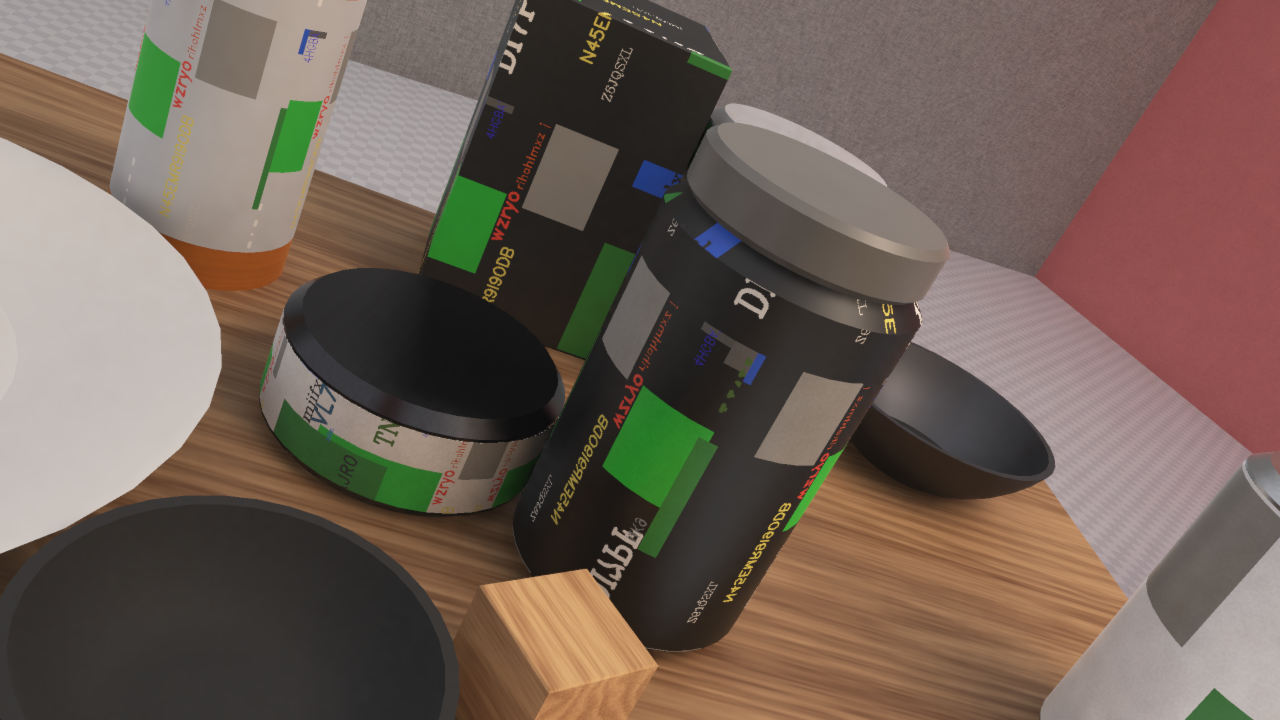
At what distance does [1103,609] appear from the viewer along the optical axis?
42.4 centimetres

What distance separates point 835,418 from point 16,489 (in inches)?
7.13

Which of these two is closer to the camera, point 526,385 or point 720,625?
point 720,625

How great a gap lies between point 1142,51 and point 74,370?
3.88 m

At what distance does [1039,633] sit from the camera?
1.264ft

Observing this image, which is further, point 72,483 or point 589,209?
point 589,209

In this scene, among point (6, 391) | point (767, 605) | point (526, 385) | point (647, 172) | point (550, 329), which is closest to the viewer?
point (6, 391)

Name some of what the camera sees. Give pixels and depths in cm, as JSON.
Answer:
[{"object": "bowl", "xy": [955, 428], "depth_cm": 49.0}, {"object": "box", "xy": [572, 159], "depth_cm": 37.5}]

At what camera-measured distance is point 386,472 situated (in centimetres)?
27.9

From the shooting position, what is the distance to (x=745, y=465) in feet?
0.82

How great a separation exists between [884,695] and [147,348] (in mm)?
231

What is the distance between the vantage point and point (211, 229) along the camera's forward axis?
0.33 m

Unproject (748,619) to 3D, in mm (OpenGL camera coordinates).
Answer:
(33, -78, -318)

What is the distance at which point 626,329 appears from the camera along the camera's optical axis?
25.8 centimetres

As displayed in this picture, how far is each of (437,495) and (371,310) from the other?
0.195ft

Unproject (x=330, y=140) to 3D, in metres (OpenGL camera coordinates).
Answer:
(-0.641, 0.455, -2.187)

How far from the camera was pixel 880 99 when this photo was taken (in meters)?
3.30

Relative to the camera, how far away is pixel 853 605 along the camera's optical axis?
0.35 m
